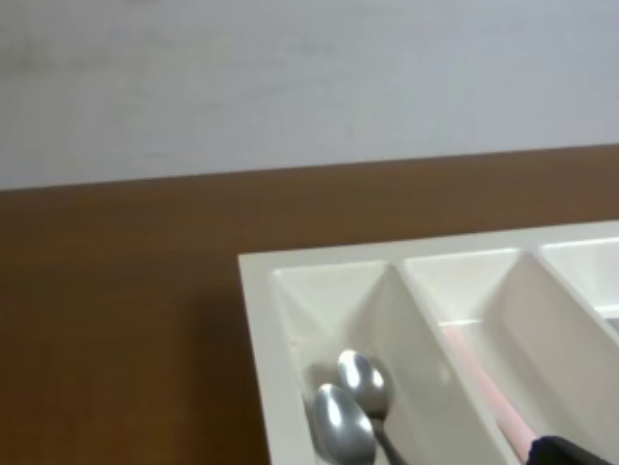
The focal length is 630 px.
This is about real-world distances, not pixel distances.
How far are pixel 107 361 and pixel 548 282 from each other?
262 millimetres

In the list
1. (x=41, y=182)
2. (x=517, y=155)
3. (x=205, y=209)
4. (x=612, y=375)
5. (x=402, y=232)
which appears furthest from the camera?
(x=517, y=155)

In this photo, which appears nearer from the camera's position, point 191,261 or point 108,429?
point 108,429

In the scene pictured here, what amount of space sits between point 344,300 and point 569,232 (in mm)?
146

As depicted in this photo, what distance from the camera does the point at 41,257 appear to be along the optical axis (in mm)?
474

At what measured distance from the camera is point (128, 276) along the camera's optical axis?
45.3 centimetres

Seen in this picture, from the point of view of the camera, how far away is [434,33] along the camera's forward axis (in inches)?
23.43

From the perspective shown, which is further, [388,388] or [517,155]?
[517,155]

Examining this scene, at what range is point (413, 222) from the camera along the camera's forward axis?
1.732 feet

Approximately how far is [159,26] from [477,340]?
375 mm

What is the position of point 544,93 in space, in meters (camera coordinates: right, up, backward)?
(0.224, 0.134, -0.641)

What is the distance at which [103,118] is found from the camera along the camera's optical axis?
0.57m

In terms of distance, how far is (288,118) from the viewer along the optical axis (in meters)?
0.61

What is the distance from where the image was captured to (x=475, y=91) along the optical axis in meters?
0.63

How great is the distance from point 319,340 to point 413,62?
32.7 cm

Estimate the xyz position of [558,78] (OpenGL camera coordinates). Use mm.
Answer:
(235, 147, -636)

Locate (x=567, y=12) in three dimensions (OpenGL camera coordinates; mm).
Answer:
(232, 200, -608)

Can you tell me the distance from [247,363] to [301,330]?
0.04 meters

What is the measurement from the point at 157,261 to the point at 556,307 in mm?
274

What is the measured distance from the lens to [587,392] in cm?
32.9

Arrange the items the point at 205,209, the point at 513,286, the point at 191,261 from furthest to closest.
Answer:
the point at 205,209 > the point at 191,261 > the point at 513,286

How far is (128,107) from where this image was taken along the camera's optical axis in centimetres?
57.4
